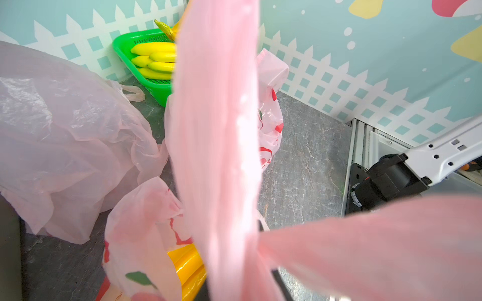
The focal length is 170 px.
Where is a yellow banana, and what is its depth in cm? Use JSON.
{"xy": [139, 61], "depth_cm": 50.1}
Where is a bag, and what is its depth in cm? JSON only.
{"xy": [79, 148], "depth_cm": 21.1}
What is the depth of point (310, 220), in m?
0.382
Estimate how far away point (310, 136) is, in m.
0.540
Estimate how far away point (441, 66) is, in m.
0.445
